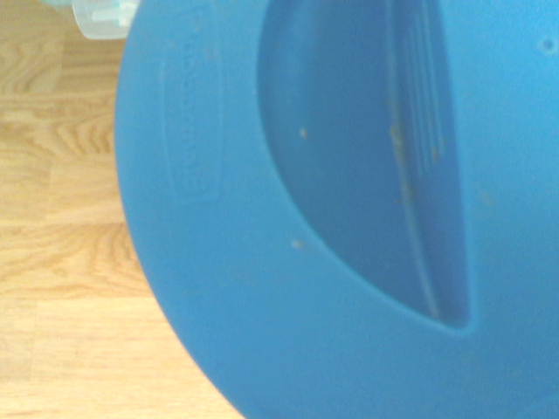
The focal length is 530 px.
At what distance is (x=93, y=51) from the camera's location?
15.45 inches

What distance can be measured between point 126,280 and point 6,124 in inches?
5.73

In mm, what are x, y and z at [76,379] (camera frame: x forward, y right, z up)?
(331, -126, -108)

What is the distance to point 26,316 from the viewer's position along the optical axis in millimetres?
342

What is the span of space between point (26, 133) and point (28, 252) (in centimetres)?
8.6

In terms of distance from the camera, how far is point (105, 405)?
32.6 centimetres

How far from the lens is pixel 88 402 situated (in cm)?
32.7

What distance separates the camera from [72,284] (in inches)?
13.63

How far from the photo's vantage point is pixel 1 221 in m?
0.359

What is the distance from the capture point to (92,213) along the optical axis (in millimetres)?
358

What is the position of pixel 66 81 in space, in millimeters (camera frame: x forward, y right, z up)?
(386, -155, 89)

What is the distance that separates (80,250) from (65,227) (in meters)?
0.020

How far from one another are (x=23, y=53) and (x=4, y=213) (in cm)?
12.2

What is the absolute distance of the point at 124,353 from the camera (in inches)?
13.14
